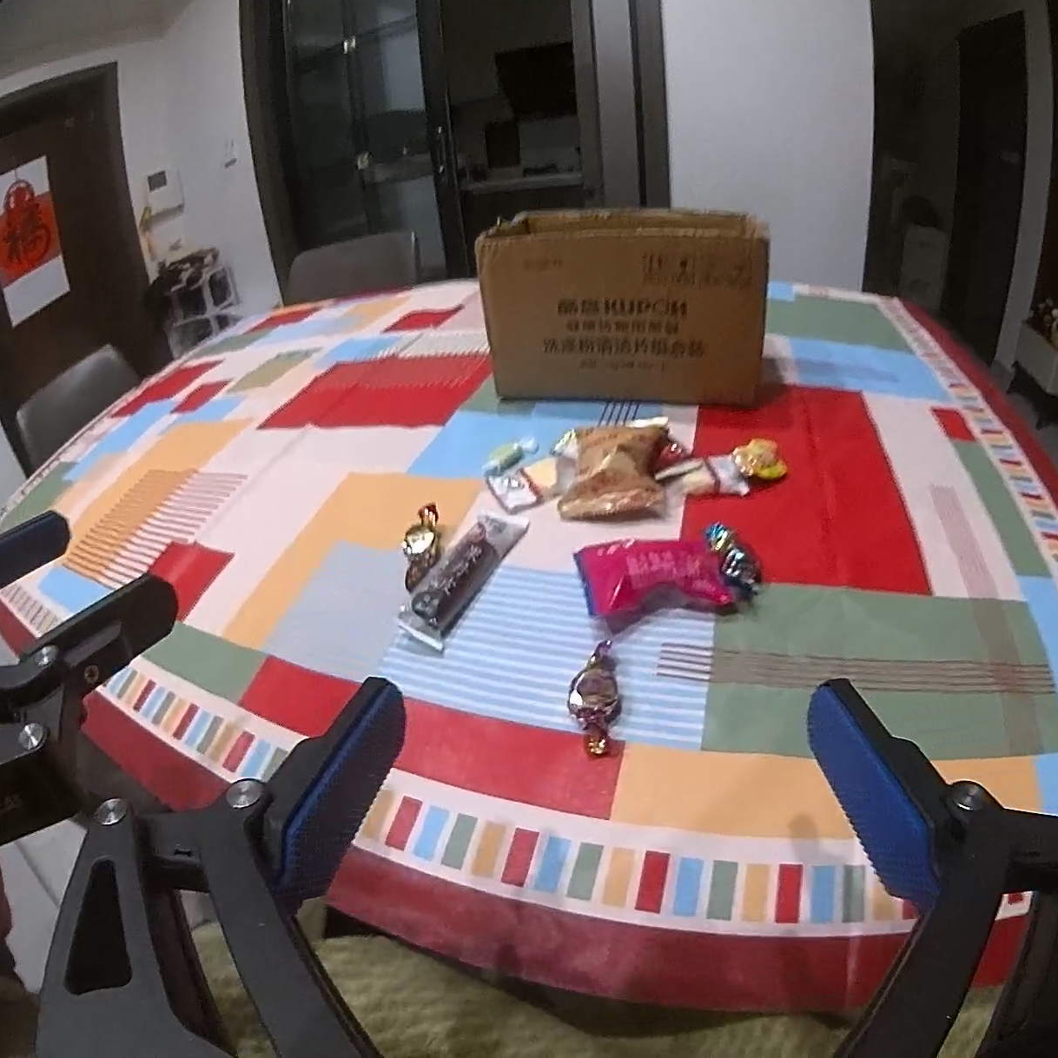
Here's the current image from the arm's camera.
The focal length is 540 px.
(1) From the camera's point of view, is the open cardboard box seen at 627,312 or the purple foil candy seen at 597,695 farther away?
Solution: The open cardboard box.
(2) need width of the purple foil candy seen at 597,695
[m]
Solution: Maybe 0.023 m.
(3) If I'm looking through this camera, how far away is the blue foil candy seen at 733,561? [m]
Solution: About 0.283 m.
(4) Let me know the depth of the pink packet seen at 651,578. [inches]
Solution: About 10.5 in.
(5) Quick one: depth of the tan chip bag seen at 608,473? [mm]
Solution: Estimated at 327 mm.
